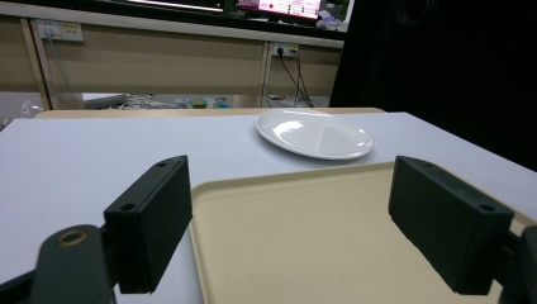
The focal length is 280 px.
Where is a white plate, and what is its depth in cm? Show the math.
Location: (313, 133)
Endpoints: (255, 122), (371, 145)
Apparent span = sqrt((371 - 255)^2 + (145 - 122)^2) = 118 px
Physical span: about 20.0 cm
Depth = focal length * physical span / apparent span = 280 * 20.0 / 118 = 47.5 cm
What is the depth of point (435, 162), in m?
0.46
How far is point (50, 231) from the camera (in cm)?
23.0
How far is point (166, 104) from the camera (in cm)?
209.9
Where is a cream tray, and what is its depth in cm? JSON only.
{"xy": [209, 190], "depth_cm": 30.6}
